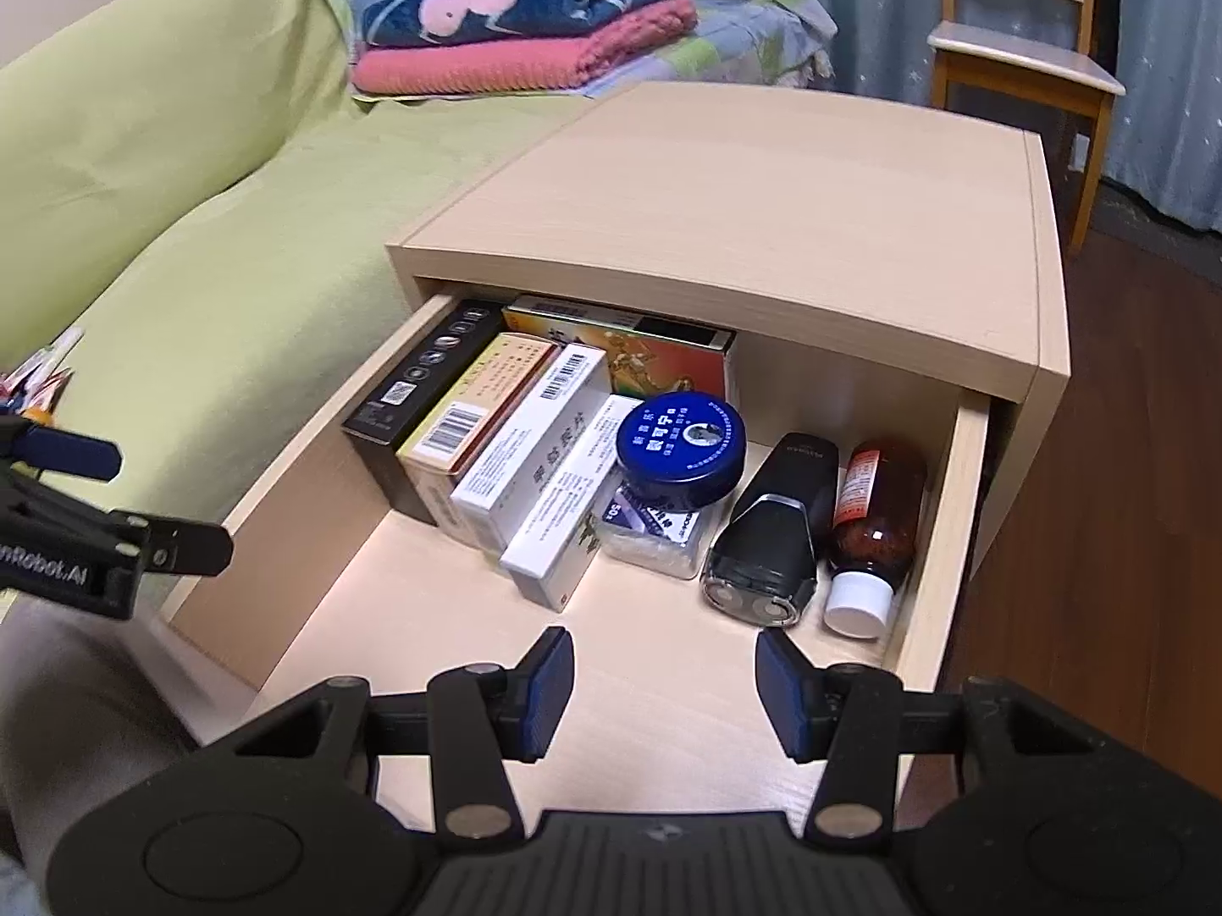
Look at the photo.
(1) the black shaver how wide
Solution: Approx. 0.048 m
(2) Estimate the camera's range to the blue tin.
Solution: Approx. 0.319 m
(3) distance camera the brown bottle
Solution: Approx. 0.301 m
